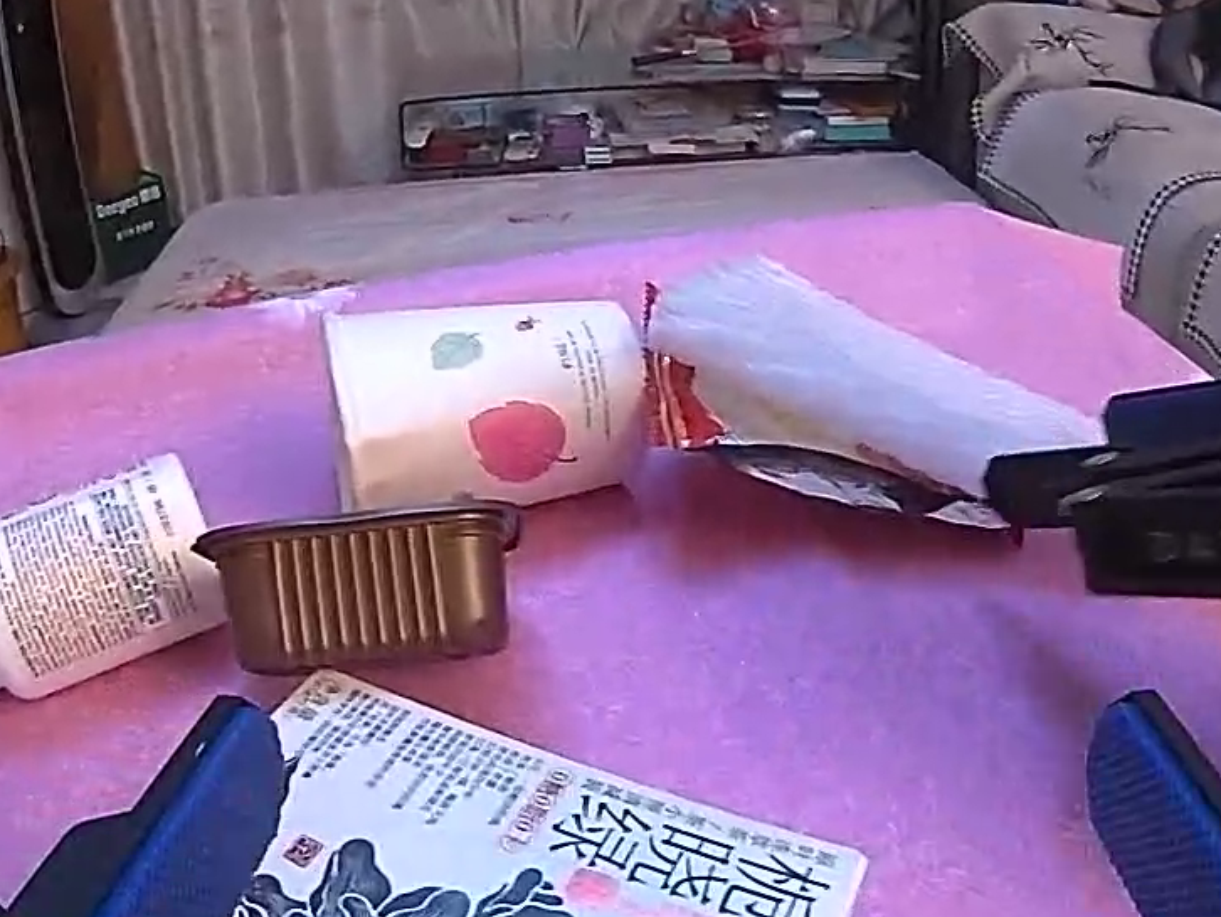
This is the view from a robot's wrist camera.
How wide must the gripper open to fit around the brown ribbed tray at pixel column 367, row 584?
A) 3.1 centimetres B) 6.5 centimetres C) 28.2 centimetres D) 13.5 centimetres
A
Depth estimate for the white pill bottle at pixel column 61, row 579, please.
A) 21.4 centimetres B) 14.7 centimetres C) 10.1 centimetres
A
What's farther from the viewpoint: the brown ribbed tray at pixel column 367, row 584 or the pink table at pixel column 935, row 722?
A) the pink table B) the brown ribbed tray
A
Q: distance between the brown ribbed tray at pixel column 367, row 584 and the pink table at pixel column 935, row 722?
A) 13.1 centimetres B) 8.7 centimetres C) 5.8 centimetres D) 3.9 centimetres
A
